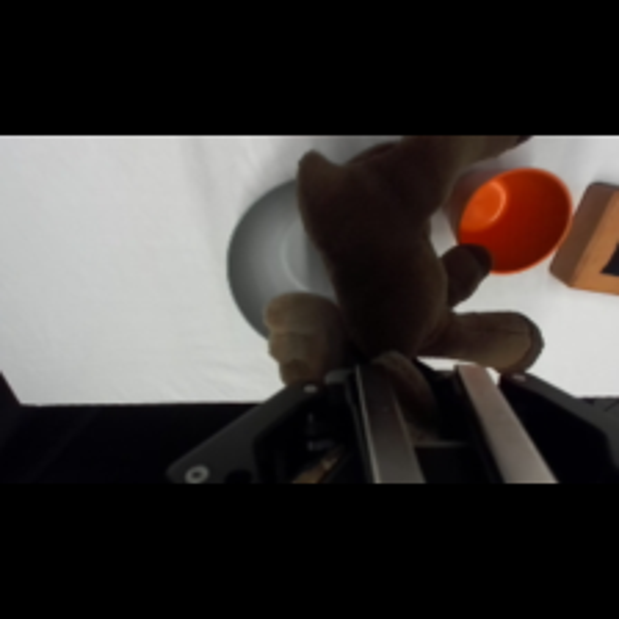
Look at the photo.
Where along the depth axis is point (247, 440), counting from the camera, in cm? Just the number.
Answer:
8.8
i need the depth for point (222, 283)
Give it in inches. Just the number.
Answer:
15.0
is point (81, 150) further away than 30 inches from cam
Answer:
nope
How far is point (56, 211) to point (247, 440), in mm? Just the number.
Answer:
402
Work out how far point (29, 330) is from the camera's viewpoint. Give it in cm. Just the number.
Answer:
44.1
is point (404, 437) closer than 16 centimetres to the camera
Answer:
yep
